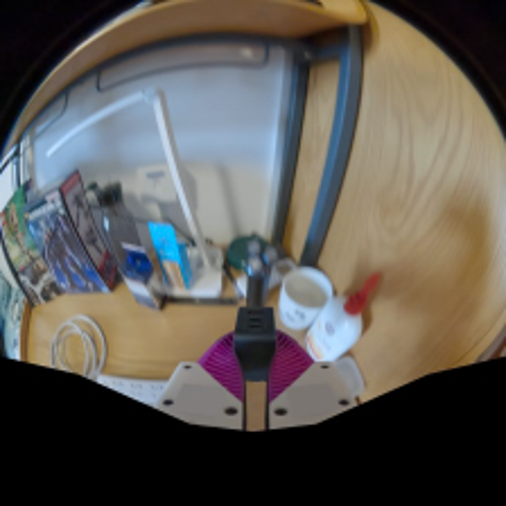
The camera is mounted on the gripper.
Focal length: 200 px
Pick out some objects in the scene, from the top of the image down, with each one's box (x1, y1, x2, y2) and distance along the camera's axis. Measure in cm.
white desk lamp: [47, 88, 221, 298]; 43.4 cm
blue box: [147, 221, 192, 289]; 33.3 cm
white mug: [278, 267, 332, 330]; 36.1 cm
white glue bottle: [307, 273, 380, 361]; 24.6 cm
white keyboard: [97, 375, 167, 407]; 22.6 cm

